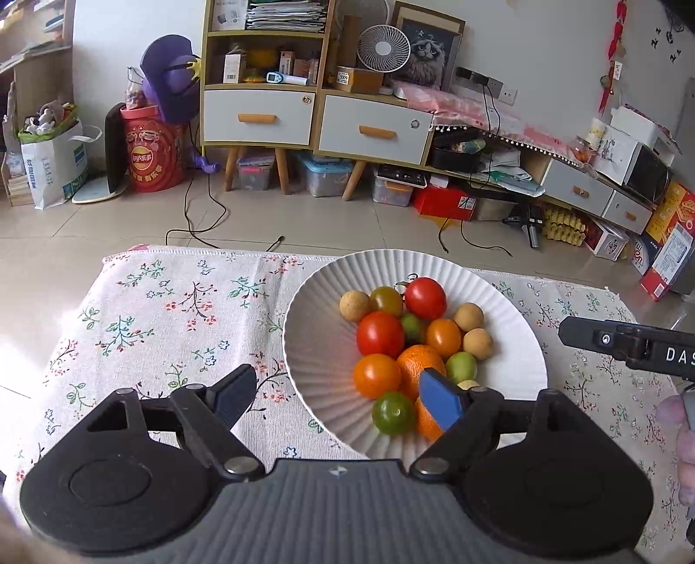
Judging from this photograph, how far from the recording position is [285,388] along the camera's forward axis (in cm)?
22.1

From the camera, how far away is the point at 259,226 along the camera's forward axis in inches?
37.31

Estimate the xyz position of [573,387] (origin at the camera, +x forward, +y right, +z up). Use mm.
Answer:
(258, 241, -93)

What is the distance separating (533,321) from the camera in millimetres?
322

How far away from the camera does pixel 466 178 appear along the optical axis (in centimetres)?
104.4

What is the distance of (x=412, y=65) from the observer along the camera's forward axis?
96.5 centimetres

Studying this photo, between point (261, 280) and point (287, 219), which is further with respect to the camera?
point (287, 219)

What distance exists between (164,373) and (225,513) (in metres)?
0.205

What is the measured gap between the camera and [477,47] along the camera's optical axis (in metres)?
0.908

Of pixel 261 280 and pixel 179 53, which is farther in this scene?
pixel 179 53

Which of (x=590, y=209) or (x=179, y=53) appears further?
(x=590, y=209)

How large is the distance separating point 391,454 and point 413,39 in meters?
1.290

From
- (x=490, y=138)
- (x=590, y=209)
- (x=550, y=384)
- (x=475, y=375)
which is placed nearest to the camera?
(x=475, y=375)

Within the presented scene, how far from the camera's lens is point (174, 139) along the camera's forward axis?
968mm

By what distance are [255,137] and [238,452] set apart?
3.429 feet

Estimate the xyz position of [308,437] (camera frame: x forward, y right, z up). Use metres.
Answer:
(0.198, -0.019, -0.092)

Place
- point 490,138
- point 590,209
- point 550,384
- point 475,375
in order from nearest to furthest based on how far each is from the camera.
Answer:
point 475,375
point 550,384
point 490,138
point 590,209

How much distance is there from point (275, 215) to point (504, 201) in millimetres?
894

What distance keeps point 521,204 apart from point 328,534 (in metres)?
1.410

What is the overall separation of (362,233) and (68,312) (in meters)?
0.888

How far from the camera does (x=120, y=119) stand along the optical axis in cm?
82.0

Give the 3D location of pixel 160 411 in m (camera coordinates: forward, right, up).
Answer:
(0.085, -0.055, -0.035)

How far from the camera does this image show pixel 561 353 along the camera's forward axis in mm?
291
